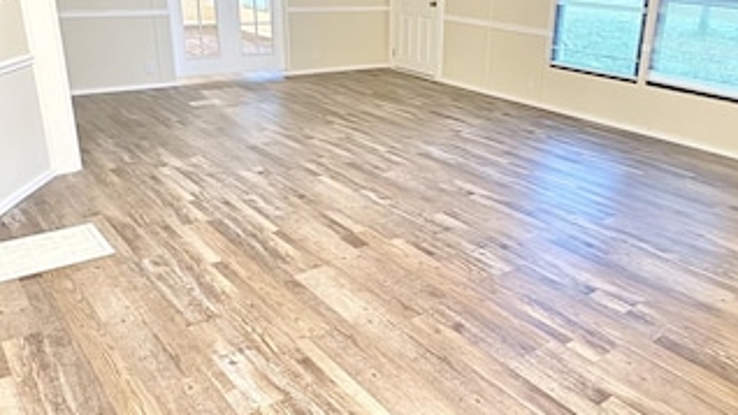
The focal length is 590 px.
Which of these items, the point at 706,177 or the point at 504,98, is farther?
the point at 504,98

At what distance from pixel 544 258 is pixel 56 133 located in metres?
3.13

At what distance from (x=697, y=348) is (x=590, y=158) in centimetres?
245

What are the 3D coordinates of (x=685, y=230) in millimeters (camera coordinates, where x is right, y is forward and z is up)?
(1805, 3171, -130)

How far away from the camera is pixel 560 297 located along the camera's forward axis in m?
2.54

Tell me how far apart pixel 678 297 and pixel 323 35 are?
5.88 m

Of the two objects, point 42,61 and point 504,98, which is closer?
point 42,61

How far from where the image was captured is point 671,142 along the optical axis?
479 centimetres

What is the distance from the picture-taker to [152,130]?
5057mm

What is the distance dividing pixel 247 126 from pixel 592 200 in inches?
118

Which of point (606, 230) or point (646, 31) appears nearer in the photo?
point (606, 230)

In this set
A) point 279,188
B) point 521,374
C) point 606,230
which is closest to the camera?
point 521,374

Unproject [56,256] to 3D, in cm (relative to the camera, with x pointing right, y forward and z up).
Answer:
(-144, 302, -22)

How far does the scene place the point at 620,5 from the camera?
500 centimetres

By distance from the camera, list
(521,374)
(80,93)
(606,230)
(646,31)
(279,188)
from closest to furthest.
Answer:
(521,374) < (606,230) < (279,188) < (646,31) < (80,93)

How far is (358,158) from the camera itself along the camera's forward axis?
4411 millimetres

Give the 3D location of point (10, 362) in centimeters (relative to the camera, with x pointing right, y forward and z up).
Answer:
(-121, 225, -53)

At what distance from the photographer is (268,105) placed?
593cm

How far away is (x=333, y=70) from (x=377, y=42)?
771 millimetres

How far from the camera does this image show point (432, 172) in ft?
13.5

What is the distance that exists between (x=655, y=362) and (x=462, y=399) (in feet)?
2.50

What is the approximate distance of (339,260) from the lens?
9.54ft

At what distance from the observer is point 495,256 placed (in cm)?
293
